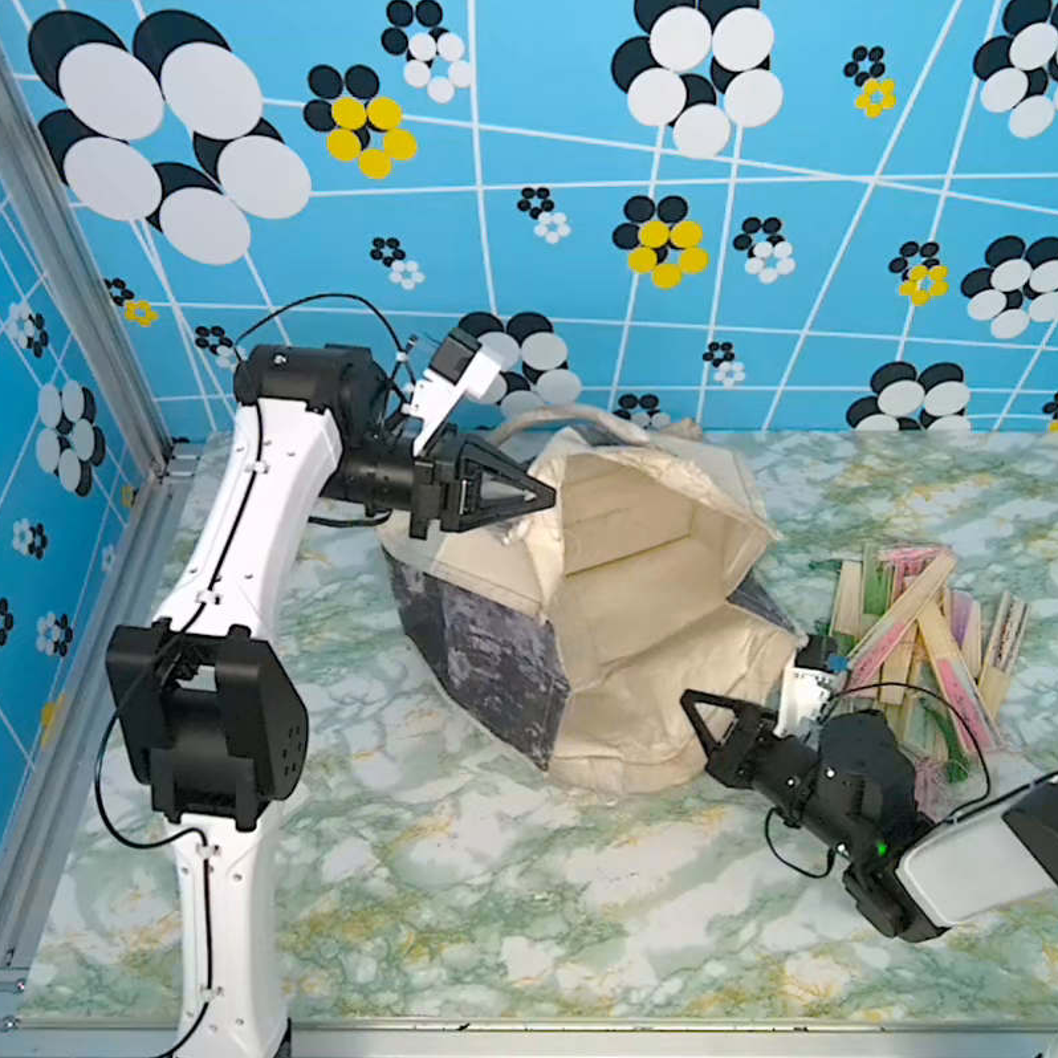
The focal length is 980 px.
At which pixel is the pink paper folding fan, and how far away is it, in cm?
(918, 576), 105.1 cm
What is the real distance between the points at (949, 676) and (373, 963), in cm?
61.1
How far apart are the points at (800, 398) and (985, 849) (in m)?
0.71
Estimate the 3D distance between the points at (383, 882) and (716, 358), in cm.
69.3
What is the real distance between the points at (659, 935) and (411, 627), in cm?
37.8
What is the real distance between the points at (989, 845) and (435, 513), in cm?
42.6
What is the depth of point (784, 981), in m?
0.83
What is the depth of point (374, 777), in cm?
95.6
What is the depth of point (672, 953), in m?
0.85
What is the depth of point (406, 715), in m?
1.00
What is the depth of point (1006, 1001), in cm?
82.1
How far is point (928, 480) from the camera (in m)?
1.20
